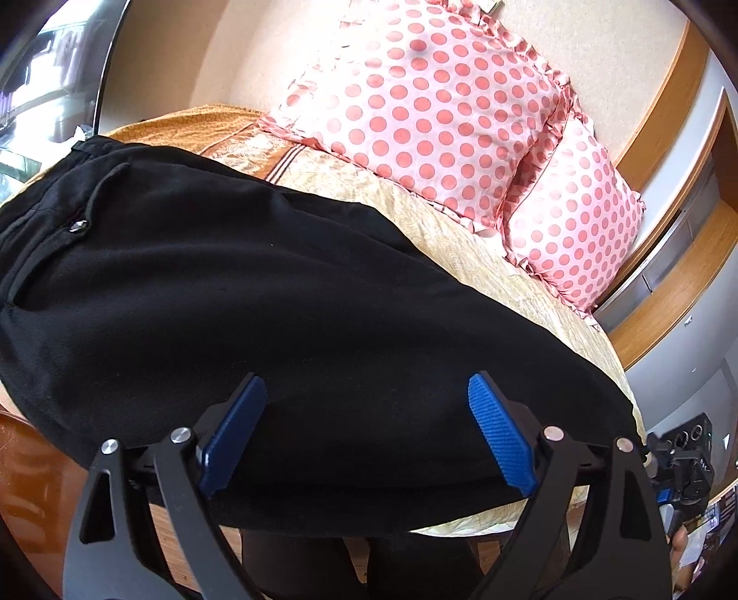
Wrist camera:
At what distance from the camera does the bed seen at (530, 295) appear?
0.445 m
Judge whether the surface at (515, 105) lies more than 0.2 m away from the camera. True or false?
True
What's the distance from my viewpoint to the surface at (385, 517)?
0.109 m
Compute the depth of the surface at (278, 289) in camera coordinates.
0.158 m
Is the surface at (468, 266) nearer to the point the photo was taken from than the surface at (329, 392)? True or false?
False
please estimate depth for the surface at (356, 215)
0.262 m
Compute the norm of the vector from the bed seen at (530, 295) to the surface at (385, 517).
0.452 m
